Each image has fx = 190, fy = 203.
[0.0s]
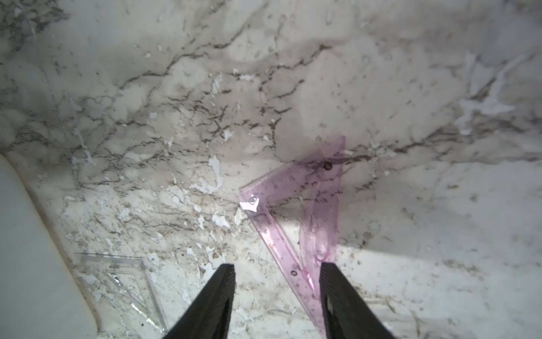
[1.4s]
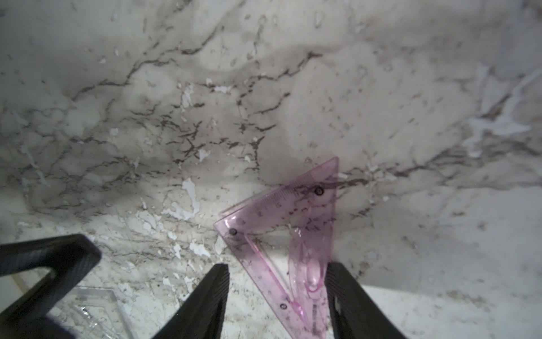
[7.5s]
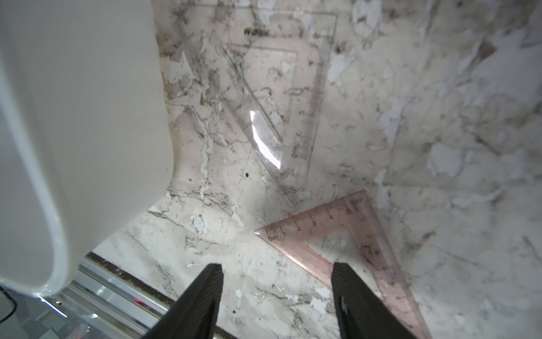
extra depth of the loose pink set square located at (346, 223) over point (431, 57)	28 millimeters.
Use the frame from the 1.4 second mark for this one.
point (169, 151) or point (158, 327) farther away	Point (158, 327).
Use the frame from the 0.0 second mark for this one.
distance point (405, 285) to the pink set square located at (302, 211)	69 millimeters.
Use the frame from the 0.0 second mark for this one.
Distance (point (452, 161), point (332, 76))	63 millimeters.
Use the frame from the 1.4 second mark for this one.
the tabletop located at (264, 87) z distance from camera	77 millimeters.
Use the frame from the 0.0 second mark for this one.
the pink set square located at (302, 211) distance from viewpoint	109 millimeters.
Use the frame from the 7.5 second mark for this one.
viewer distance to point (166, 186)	116 millimeters.
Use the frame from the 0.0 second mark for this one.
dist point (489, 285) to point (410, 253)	38 millimeters.
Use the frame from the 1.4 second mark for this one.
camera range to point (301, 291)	104 millimeters.
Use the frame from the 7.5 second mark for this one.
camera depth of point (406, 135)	84 millimeters.
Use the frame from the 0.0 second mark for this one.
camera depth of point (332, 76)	86 millimeters.
